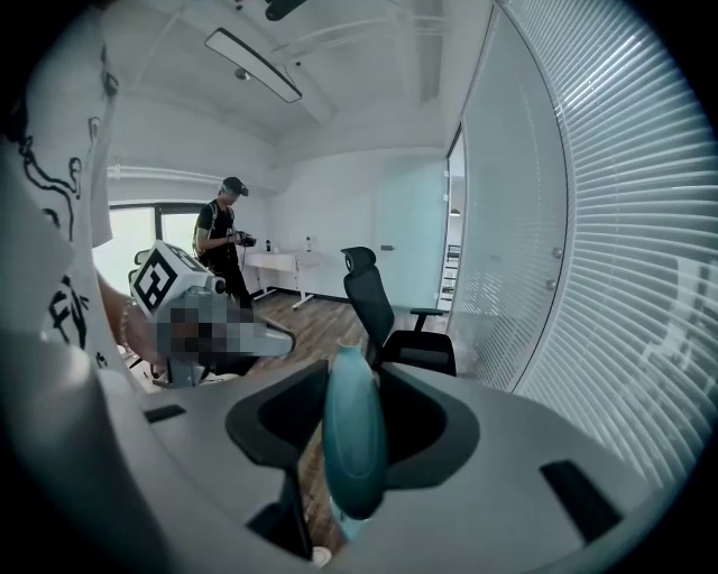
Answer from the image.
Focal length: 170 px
Query: Estimate how far the spot at pixel (366, 336) lies from the spot at pixel (340, 172) in the physical scene. (in feet)
Result: 8.6 feet.
Query: What's the depth of the spot at pixel (316, 234) in this frame? (in feet)
Result: 9.7 feet.
Query: Say whether the spot at pixel (366, 336) is located less than 16 feet from the camera that shot this.
Result: Yes.
